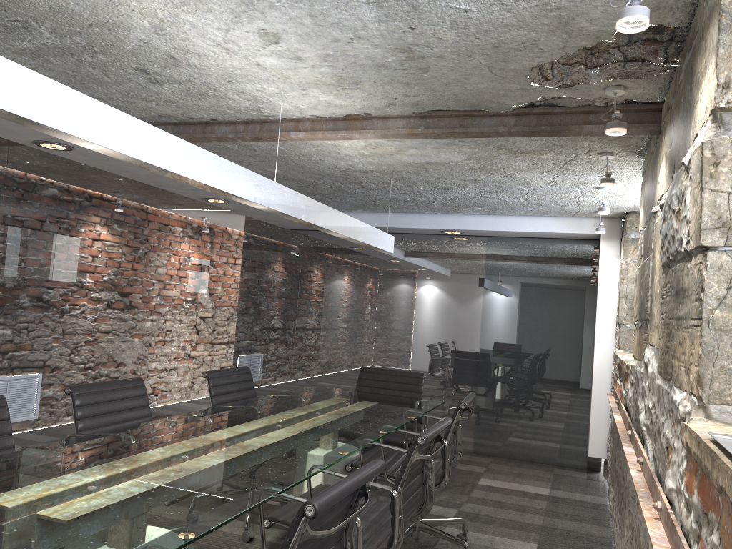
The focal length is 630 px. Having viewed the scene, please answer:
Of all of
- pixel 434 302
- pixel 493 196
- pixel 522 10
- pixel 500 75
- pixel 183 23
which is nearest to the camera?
pixel 522 10

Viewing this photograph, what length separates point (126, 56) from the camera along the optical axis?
2437 millimetres

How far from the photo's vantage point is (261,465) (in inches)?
82.8

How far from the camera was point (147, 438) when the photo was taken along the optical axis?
7.77 feet

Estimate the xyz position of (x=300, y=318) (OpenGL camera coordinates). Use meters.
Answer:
(-0.67, -0.45, -6.52)

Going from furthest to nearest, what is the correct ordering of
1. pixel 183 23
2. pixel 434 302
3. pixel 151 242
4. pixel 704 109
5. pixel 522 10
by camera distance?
1. pixel 434 302
2. pixel 151 242
3. pixel 183 23
4. pixel 522 10
5. pixel 704 109

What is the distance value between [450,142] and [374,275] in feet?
10.1

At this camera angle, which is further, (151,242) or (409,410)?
(151,242)

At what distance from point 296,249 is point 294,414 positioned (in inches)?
142

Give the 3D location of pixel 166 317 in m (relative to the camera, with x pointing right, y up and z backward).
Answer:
(-1.77, -0.38, -5.63)

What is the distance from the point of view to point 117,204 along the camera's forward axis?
16.3 feet

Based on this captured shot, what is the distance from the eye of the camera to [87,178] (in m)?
4.67

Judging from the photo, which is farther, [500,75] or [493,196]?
[493,196]

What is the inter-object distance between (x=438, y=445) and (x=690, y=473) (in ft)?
15.8

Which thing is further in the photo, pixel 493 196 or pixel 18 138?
pixel 493 196

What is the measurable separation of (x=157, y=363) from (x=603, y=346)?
3.79 meters

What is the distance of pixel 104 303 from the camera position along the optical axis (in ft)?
16.1

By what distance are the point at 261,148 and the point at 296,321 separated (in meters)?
3.05

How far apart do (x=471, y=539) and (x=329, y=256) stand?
11.4 feet

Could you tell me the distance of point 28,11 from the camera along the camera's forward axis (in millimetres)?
2102

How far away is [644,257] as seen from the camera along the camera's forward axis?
113 inches

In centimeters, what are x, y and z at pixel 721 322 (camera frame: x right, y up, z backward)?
(76, -10, -136)

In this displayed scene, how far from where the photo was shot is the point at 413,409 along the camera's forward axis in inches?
140
